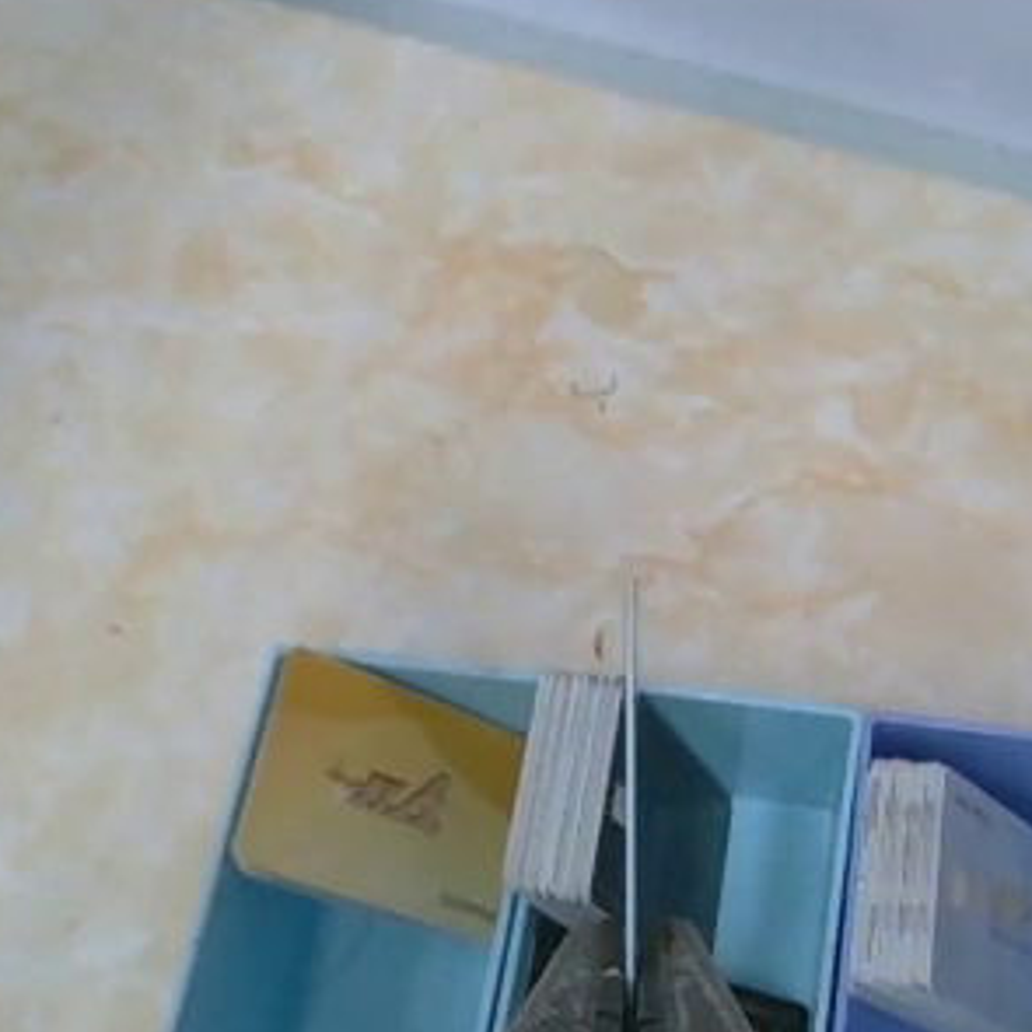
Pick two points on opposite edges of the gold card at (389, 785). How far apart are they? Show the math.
True size ≈ 5.4 cm
Edge pixels: (358, 901), (415, 692)
Apparent size = √((415 − 358)² + (901 − 692)²) = 217 px
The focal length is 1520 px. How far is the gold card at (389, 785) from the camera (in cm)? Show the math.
Depth = focal length × true size / apparent size = 1520 × 5.4 / 217 = 37.8 cm
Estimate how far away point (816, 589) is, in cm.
45.9
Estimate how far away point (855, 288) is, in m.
0.498
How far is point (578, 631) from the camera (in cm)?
45.7
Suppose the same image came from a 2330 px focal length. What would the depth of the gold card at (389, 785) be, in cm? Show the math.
Depth = focal length × true size / apparent size = 2330 × 5.4 / 217 = 58.0 cm
